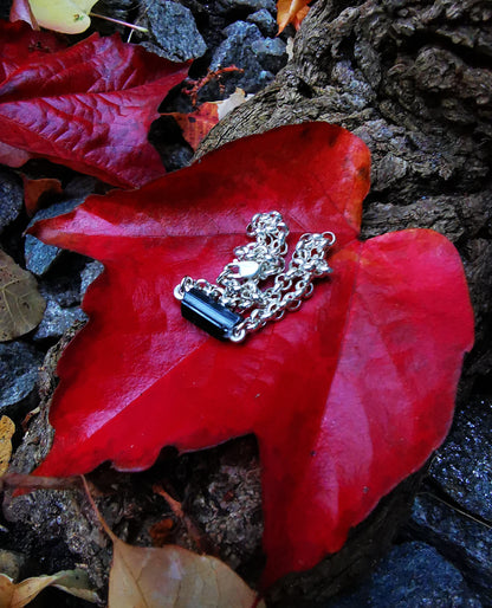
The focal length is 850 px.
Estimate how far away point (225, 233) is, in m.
0.28
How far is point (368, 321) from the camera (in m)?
0.25
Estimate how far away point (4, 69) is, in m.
0.34
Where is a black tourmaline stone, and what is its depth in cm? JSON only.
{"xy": [208, 314], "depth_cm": 26.0}
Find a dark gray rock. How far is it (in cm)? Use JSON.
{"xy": [410, 582], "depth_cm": 28.1}
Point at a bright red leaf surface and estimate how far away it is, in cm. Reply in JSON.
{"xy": [284, 375], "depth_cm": 24.5}
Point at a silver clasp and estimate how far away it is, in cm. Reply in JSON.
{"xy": [240, 270], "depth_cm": 28.1}
